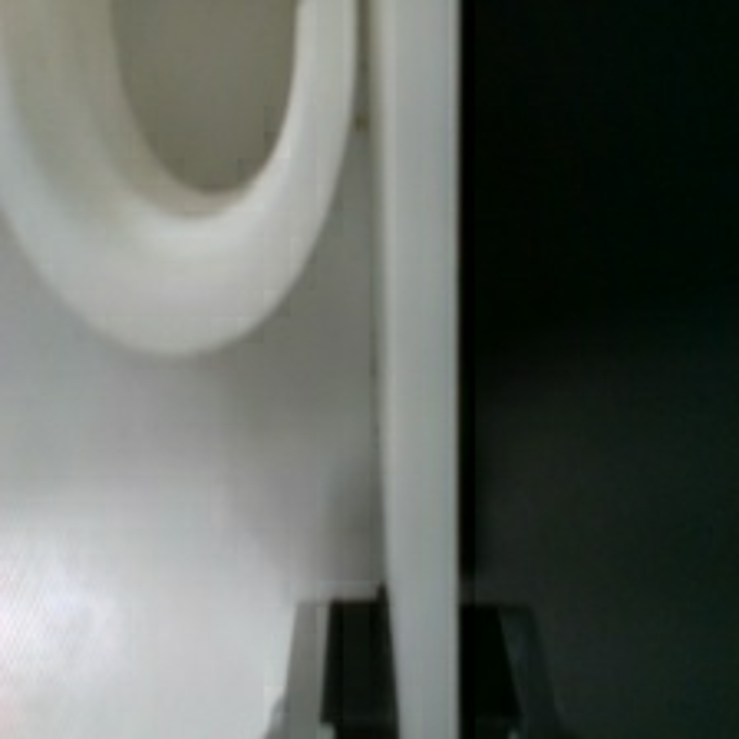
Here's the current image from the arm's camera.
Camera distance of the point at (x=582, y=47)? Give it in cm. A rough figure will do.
I'd estimate 8 cm.
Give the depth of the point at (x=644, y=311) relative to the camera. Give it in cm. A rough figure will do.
Somewhere near 9 cm.
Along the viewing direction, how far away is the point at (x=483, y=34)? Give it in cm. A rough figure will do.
Roughly 8 cm.
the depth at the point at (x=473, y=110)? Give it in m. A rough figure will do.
Its depth is about 0.08 m.
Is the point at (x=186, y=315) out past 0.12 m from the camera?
No.
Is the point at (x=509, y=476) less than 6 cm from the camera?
No.
